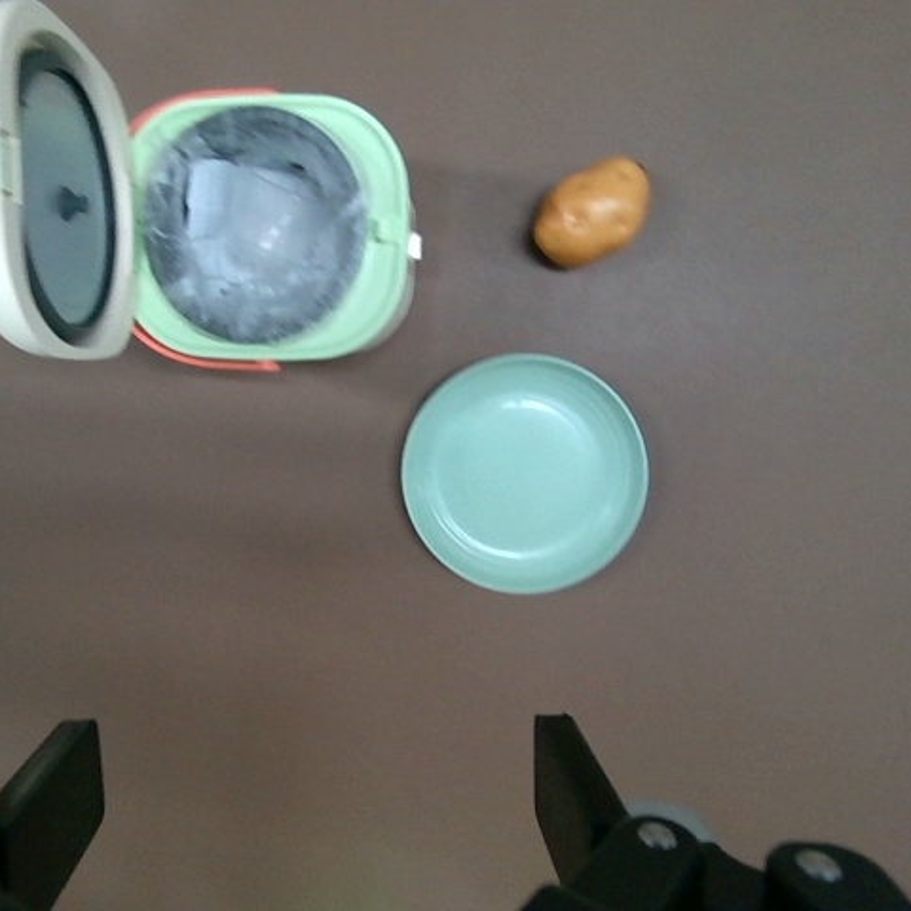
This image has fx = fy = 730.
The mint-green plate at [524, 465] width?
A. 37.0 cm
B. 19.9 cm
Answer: B
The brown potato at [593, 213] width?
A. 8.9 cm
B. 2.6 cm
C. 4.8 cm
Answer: A
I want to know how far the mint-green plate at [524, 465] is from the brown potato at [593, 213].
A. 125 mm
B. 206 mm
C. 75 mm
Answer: B
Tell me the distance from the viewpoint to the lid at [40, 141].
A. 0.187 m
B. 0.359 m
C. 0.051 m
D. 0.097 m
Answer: B
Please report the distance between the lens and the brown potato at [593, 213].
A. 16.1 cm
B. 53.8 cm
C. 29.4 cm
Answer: B
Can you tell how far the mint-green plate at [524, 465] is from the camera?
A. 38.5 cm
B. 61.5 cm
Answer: B
